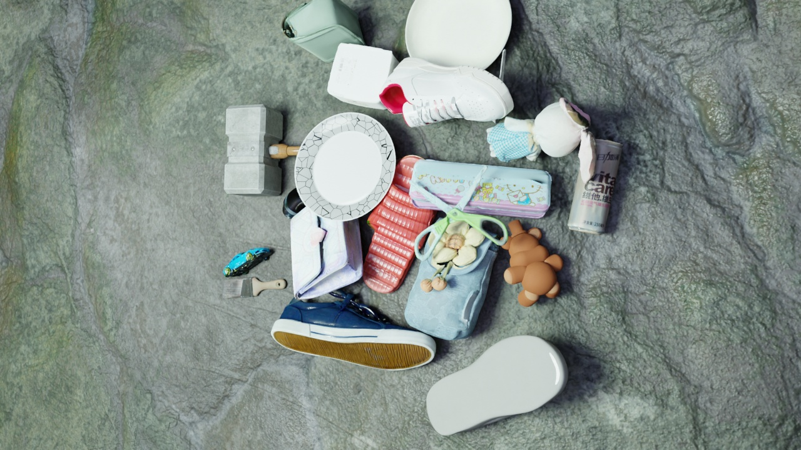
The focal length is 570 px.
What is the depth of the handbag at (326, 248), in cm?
99.2
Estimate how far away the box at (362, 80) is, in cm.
102.0
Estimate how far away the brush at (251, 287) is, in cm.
112.2
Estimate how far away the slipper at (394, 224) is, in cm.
96.0
